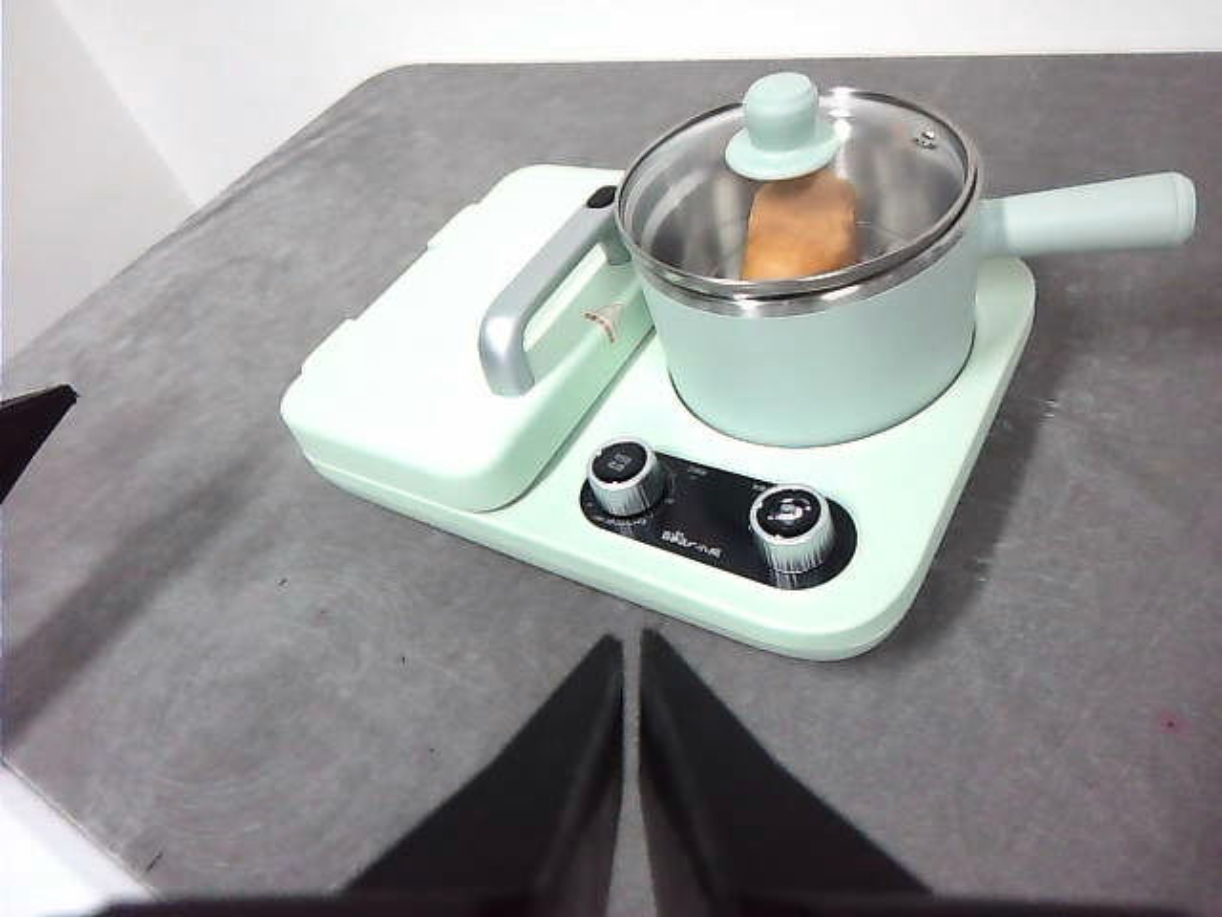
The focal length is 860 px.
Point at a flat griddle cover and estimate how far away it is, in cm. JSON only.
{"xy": [430, 363], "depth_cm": 47.0}
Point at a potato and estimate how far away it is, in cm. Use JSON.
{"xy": [799, 230], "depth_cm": 38.2}
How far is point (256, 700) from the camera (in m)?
0.458
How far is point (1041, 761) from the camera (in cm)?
33.9
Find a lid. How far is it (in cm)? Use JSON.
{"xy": [802, 182], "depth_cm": 37.2}
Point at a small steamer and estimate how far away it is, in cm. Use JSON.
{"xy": [823, 323], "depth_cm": 34.8}
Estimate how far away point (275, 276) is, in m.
0.773
